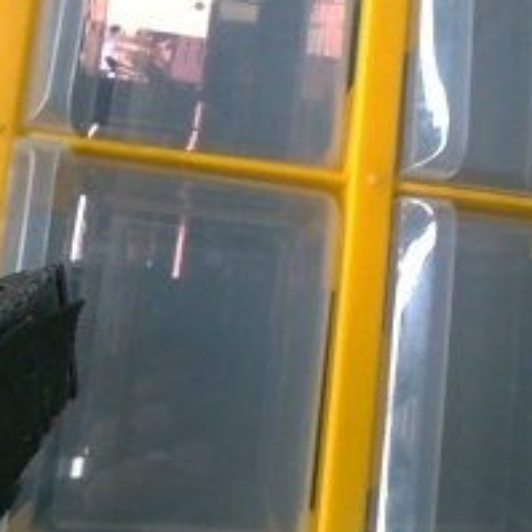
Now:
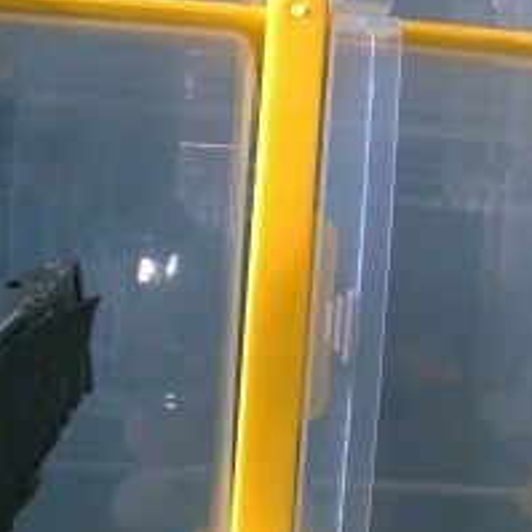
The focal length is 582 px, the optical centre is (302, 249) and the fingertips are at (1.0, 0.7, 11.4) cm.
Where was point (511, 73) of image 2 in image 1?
[176, 182]
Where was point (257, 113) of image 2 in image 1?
out of view
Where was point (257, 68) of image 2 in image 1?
out of view
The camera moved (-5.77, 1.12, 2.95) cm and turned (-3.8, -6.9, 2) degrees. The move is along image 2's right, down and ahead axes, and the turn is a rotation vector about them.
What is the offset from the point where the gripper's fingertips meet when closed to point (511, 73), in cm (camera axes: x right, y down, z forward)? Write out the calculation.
In image 1: (176, 182)
Lens distortion: small
With the camera's turn undone = (176, 182) rotated by (3.8, 6.9, -2) degrees = (244, 147)
Parallax in x = 244 - 511 = -267 px
Pixels from centre = 244 - 302 = -58 px
Depth = (focal length * move right - pixels from centre * move ahead) / parallax = (582 * (-5.77) - (-58) * 2.95) / (-267) = (-3358.14 - (-171.1)) / (-267) = -3187.04 / (-267) = 11.9 cm
Right of the camera = (x - centre x) * depth / focal length = (511 - 302) * 11.9 / 582 = 4.3 cm
Down from the camera = (y - centre y) * depth / focal length = (73 - 249) * 11.9 / 582 = -3.6 cm
Offset = (right, down, depth) - fingertips = (4.3, -3.6, 11.9) - (1.0, 0.7, 11.4) = (3.3, -4.3, 0.5) cm
Between the fingers? no
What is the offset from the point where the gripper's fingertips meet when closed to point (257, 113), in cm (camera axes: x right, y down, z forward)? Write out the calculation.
In image 1: out of view, so can't triangulate
Estimated depth ~ 12.0 cm
Right of the camera = (x - centre x) * depth / focal length = (257 - 302) * 12.0 / 582 = -0.9 cm
Down from the camera = (y - centre y) * depth / focal length = (113 - 249) * 12.0 / 582 = -2.8 cm
Offset = (right, down, depth) - fingertips = (-0.9, -2.8, 12.0) - (1.0, 0.7, 11.4) = (-1.9, -3.5, 0.6) cm
Between the fingers? no
